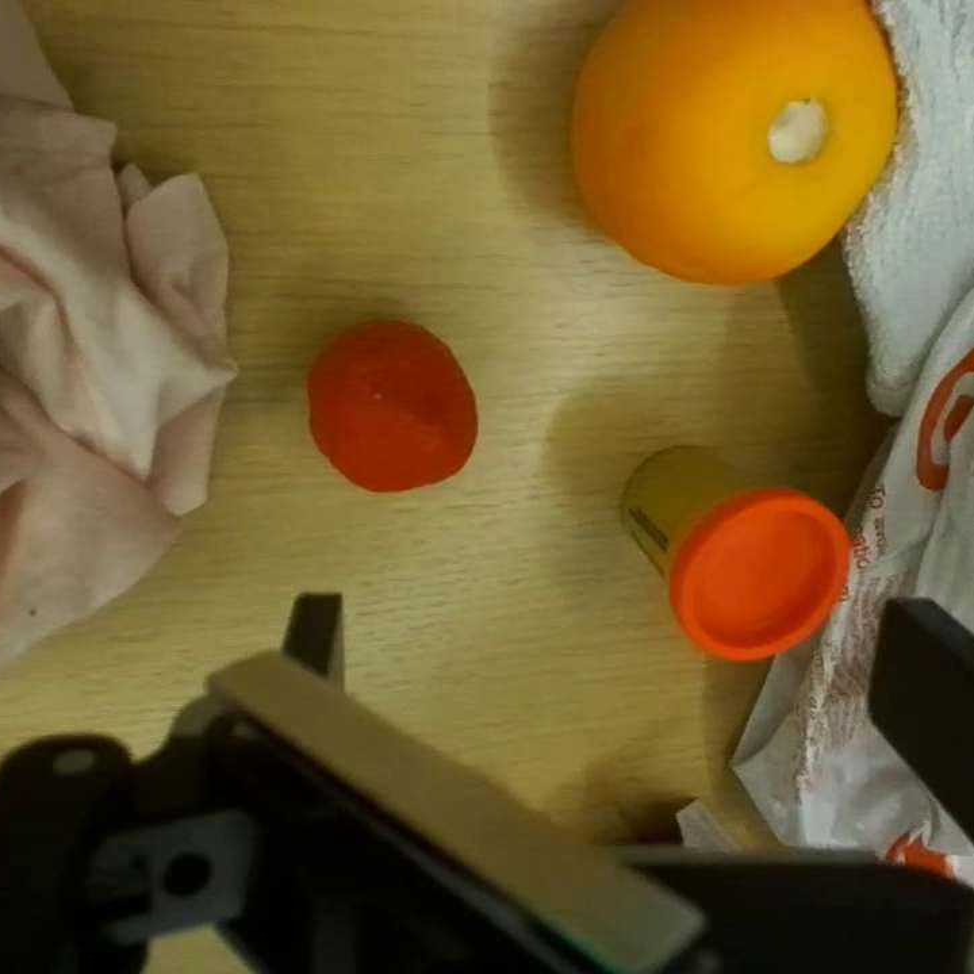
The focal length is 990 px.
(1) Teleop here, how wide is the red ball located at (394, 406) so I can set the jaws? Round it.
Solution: Roughly 4 cm.
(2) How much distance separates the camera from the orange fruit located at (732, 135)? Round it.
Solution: 21 cm or so.
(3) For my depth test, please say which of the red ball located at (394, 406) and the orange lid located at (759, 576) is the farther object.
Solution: The orange lid is deeper.
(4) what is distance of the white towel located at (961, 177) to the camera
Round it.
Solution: Somewhere near 26 cm.
